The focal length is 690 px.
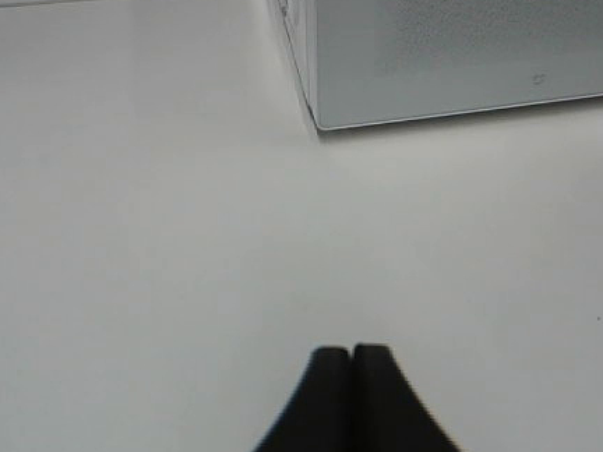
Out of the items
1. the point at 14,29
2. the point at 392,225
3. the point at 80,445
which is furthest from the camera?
the point at 14,29

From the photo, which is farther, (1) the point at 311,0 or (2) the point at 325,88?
(2) the point at 325,88

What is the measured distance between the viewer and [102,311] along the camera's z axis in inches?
17.06

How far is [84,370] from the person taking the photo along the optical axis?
0.406 m

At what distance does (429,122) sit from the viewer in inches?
21.36

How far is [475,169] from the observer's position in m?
0.505

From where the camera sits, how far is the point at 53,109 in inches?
22.24

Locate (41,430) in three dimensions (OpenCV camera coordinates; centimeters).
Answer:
(-13.8, 10.9, 38.3)

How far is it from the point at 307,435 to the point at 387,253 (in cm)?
37.3

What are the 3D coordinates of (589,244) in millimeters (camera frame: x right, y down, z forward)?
(194, 13, 455)

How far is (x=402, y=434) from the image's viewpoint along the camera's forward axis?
0.284 ft

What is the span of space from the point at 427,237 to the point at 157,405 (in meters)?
0.202

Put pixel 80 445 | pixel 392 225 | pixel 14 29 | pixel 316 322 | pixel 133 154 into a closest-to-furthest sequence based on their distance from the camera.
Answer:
pixel 80 445, pixel 316 322, pixel 392 225, pixel 133 154, pixel 14 29

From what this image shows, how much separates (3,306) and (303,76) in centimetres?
26.1

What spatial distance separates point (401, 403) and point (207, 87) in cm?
51.3

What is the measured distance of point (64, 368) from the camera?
0.408m

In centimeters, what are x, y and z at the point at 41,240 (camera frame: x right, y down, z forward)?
(-17.2, 1.0, 47.2)

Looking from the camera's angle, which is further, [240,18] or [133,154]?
[240,18]

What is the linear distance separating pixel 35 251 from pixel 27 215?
1.40 inches

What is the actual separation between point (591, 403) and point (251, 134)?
12.13 inches

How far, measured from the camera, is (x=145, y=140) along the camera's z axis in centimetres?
53.8

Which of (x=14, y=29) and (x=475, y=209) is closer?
(x=475, y=209)

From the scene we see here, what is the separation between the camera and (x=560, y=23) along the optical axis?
480 mm
